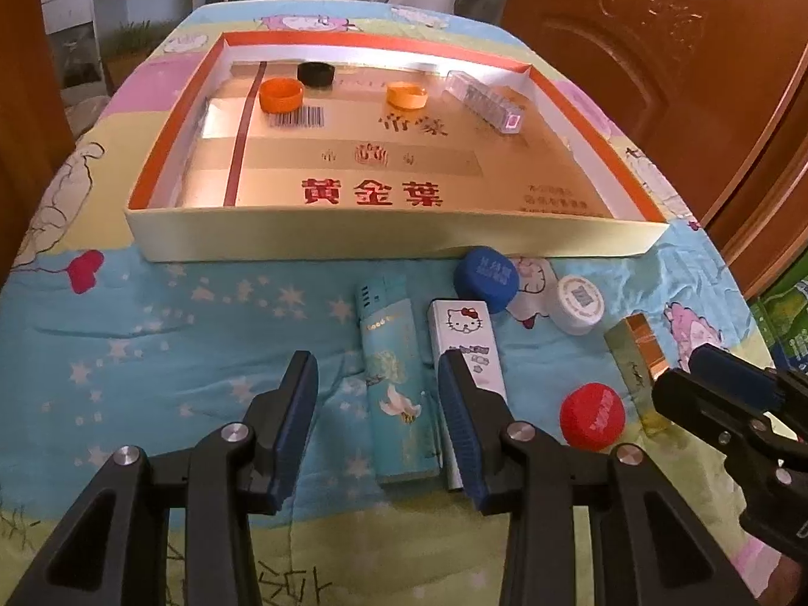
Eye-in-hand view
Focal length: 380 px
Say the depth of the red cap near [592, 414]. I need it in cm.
~12.6 cm
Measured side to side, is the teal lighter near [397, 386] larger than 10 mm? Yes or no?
Yes
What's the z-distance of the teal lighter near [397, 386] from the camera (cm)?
~12.7 cm
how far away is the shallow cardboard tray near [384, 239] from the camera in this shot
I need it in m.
~0.161 m
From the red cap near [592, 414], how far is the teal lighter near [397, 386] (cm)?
~8.3 cm
